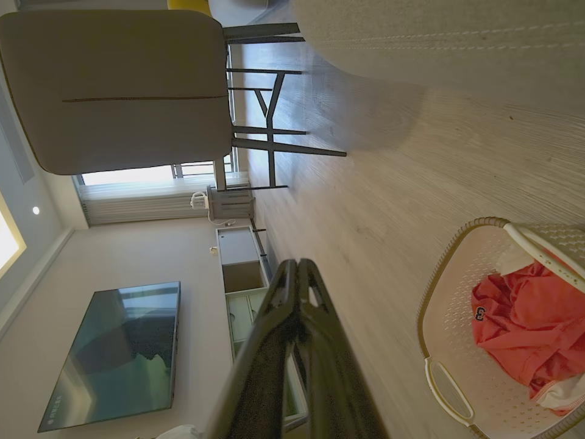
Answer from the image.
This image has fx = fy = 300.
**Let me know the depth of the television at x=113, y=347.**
around 211.3cm

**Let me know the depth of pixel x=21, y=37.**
around 65.2cm

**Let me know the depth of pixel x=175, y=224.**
around 345.6cm

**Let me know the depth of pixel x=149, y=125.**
around 83.8cm

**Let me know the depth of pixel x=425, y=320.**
around 48.6cm

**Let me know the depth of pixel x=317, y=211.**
around 147.1cm

